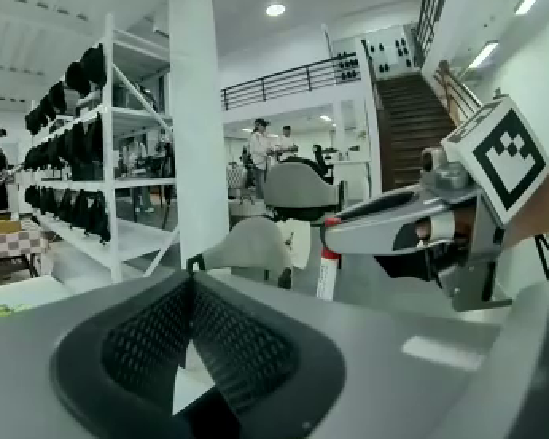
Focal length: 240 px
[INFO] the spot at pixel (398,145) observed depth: 611.4 cm
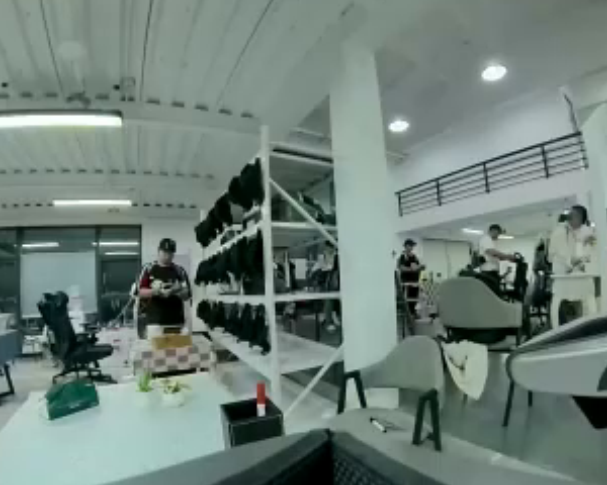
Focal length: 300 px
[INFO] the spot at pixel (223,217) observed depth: 227.6 cm
